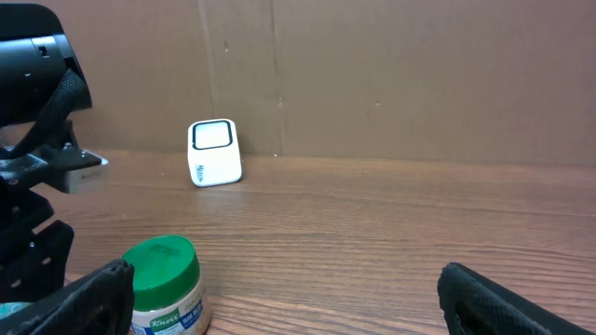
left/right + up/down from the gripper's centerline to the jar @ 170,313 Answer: 10.1 cm left and 13.7 cm down.
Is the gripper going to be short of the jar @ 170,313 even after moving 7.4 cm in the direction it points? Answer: Yes.
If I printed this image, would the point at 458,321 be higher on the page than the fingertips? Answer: No.
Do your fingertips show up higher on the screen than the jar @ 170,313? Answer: Yes.
